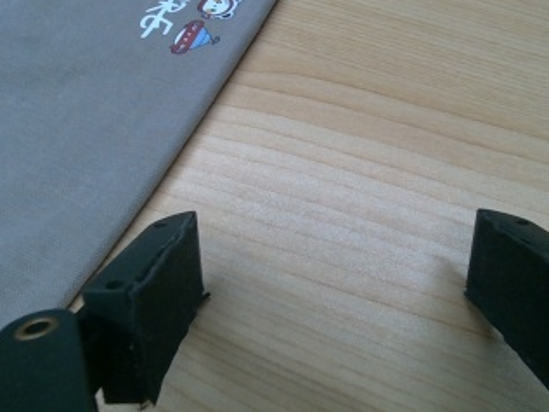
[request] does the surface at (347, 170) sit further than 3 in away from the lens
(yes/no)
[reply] yes
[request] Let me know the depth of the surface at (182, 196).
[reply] about 4.9 in
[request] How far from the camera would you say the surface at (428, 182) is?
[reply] about 4.7 in
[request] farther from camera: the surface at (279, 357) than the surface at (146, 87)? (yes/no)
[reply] no
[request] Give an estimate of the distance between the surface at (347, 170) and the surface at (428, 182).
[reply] about 1.1 in
